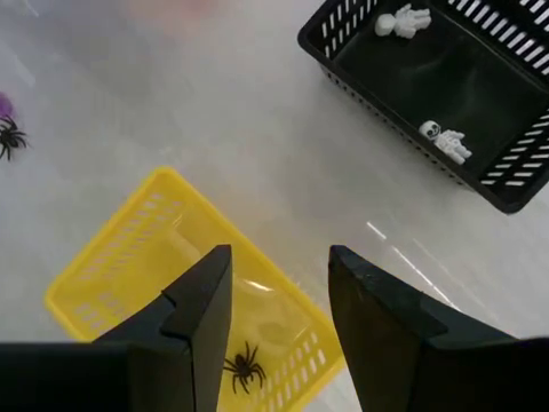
How far ahead, along the approach direction, is the black spider at <244, 367> from the gripper fingers?
Answer: 104 millimetres
What three-part shift, in the hand's frame, reaches the black basket at <504, 73>?
Answer: 157 millimetres right, 51 millimetres up, 165 millimetres forward
can u tell if the yellow basket at <167, 228> is left or right of gripper
Answer: left
I'm trying to aim at the black spider at <244, 367> — tell me the sideways and up/down shift.
Answer: 16 millimetres left, 139 millimetres down
